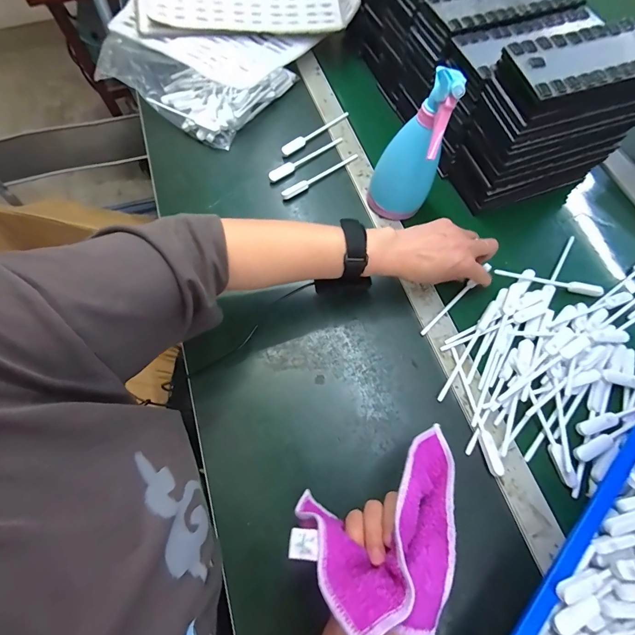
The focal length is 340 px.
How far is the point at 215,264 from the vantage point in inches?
12.62

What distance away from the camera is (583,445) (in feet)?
1.252

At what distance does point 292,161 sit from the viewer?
54.2 cm

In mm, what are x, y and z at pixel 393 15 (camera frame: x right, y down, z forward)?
(113, -448, 502)

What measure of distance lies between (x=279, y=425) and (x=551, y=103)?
0.454 m

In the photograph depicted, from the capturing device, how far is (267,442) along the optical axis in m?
0.394

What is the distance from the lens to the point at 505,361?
1.378 feet

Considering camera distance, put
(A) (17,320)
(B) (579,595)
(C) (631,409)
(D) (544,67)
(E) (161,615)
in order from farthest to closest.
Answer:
1. (C) (631,409)
2. (D) (544,67)
3. (B) (579,595)
4. (E) (161,615)
5. (A) (17,320)

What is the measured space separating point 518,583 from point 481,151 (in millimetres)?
491

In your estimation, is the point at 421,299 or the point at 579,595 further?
the point at 421,299

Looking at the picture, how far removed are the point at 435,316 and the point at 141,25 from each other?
0.656 metres

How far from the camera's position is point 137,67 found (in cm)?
58.0

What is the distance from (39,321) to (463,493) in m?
0.403

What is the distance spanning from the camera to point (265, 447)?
39.2cm

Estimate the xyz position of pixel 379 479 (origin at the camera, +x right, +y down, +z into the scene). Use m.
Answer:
(0.067, 0.176, 0.373)

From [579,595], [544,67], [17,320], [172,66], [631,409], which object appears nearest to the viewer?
[17,320]

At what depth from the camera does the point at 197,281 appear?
306mm

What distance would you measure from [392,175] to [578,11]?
0.316m

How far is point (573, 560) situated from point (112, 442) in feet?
1.322

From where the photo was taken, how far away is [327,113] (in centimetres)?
57.6

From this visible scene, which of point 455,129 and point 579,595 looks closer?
point 579,595

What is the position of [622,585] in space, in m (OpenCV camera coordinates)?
(0.262, 0.230, 0.299)

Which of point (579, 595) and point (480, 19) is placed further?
point (480, 19)
